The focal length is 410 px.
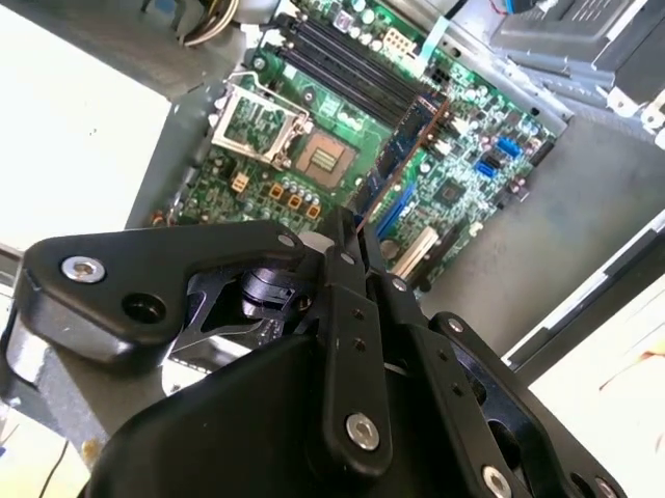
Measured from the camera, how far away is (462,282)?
374 millimetres

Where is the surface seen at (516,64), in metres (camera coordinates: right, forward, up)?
(0.135, 0.297, 0.134)

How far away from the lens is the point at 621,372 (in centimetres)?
56.1

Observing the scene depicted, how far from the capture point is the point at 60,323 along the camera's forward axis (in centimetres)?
6.4

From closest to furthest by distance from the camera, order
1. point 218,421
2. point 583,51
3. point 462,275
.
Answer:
point 218,421
point 583,51
point 462,275

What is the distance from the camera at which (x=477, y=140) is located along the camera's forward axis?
34.0 cm

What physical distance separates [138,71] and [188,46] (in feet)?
0.38

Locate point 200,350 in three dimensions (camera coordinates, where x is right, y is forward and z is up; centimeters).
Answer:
(-8.4, 26.4, -6.6)

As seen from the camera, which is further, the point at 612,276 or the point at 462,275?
the point at 462,275

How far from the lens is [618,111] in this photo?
0.628ft

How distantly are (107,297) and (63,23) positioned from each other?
187 millimetres

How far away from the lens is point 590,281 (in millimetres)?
230

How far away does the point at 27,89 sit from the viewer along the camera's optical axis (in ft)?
0.60

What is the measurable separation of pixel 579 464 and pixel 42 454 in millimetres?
663

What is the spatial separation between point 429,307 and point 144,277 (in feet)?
1.18

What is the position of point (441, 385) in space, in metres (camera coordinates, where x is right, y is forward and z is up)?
(0.021, 0.080, -0.027)

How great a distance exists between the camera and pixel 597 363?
556 mm

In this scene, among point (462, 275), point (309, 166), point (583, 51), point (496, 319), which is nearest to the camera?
point (583, 51)

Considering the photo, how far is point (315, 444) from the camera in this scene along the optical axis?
2.41 inches

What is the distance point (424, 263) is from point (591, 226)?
148 mm

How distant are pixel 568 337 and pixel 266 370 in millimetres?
230

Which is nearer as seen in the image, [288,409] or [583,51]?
[288,409]

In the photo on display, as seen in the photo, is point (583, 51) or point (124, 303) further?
point (583, 51)
